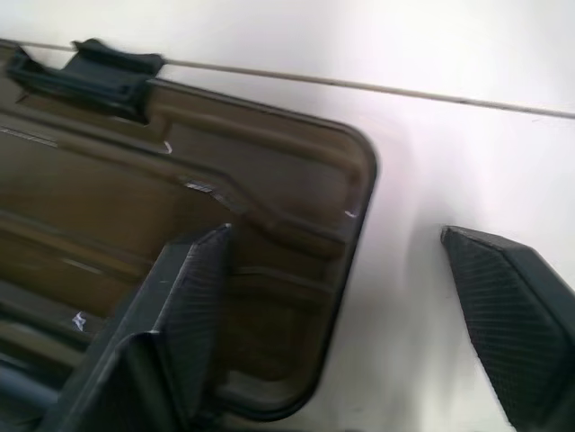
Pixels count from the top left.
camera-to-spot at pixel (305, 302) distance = 9.1 cm
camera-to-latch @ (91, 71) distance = 11.6 cm
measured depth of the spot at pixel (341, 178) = 10.0 cm
